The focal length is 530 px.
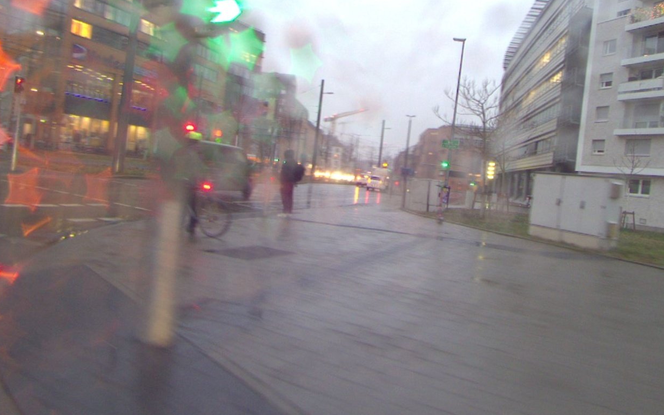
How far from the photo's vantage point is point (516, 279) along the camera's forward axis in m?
8.43

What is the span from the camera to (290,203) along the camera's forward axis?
49.7 ft

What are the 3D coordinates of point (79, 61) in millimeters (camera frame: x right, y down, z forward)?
(-31253, -17372, 66437)

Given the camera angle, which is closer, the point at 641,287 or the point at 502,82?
the point at 641,287

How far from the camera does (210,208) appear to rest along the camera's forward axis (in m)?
9.89

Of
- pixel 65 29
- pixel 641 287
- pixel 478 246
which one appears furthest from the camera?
pixel 65 29

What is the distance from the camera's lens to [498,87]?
2103 cm

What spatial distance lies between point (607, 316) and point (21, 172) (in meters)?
18.9

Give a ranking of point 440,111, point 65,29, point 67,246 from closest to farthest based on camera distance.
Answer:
point 67,246, point 440,111, point 65,29

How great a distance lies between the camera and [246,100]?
3291 cm

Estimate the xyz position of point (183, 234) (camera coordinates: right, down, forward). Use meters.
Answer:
(-1.13, 0.19, 4.11)

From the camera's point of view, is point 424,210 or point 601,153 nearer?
point 424,210

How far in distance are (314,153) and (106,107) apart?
114ft

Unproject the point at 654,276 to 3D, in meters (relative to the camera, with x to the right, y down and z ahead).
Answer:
(6.29, 1.29, 10.24)

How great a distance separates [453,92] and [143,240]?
16.4 metres

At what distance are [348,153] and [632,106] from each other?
32.3 m

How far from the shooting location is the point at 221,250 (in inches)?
343

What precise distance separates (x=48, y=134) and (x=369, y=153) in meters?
40.6

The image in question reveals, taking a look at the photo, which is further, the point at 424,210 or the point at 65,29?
the point at 65,29

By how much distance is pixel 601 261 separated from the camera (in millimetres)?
11635

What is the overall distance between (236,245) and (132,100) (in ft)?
55.2

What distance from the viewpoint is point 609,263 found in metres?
11.5

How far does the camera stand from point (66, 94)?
2597 inches
